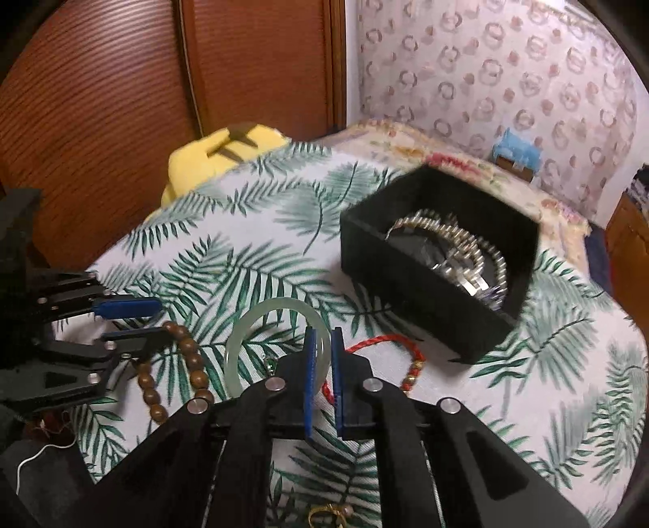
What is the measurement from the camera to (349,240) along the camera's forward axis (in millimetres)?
167

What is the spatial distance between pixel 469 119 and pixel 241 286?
2.020m

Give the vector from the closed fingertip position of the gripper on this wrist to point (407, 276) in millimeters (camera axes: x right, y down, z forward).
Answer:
(49, -35, 15)

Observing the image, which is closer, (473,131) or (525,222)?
(525,222)

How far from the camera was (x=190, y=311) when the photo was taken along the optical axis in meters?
0.183

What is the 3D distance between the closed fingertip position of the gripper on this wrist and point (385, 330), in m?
0.056

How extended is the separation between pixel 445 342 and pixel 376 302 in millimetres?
59

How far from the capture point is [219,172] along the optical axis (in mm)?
530

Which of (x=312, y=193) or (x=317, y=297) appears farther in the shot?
(x=312, y=193)

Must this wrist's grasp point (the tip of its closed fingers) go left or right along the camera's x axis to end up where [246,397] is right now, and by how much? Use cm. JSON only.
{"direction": "left", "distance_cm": 2.6}

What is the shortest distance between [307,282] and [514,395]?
7.17 inches

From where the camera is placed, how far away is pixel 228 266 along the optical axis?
0.696 ft

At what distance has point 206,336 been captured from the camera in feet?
0.551

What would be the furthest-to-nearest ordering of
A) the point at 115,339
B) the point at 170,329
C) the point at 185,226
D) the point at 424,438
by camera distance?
the point at 185,226 > the point at 170,329 > the point at 115,339 > the point at 424,438

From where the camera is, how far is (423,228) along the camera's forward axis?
218 millimetres

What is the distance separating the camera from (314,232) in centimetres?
23.5

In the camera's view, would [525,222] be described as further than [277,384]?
Yes

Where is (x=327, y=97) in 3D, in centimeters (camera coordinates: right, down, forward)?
(2.4, -89.5, 103.9)

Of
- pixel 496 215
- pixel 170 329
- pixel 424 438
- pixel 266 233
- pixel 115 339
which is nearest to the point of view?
pixel 424 438

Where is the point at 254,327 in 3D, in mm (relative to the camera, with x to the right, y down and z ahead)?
(-49, 38, 172)

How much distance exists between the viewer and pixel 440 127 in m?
1.561

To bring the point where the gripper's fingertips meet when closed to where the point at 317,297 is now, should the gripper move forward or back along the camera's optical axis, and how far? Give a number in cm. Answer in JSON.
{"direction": "forward", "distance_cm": 5.7}

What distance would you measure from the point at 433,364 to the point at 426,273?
64mm

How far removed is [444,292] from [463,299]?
0.012m

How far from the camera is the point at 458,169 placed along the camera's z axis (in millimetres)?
912

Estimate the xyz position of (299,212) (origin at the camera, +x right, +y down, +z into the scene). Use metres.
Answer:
(-0.025, -0.065, 0.257)

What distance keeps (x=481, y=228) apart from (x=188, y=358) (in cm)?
27.1
